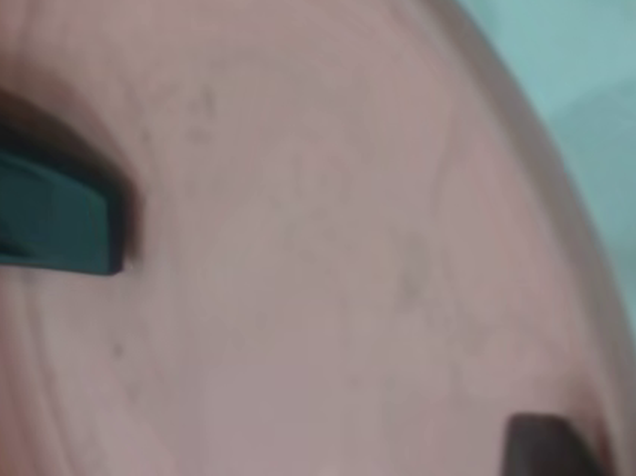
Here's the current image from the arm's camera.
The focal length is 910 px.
Operator: Check whether the distance from the camera to the plate at x=319, y=259 is below 7.3 centimeters.
Robot: no
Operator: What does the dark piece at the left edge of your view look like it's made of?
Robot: Probably plastic or rubber.
Operator: Could you check if the point at x=293, y=358 is closer to the camera than 10 centimeters?
Robot: no
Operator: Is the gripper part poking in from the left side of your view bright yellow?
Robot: No, it's dark teal.
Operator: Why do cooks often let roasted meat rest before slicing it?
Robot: Resting helps the meat hold on to its juices when it's cut.
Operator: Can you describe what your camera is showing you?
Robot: I see a blurry close-up of a pale pinkish round surface with a curved rim, dark gripper parts at the left and lower right, and a light turquoise background.
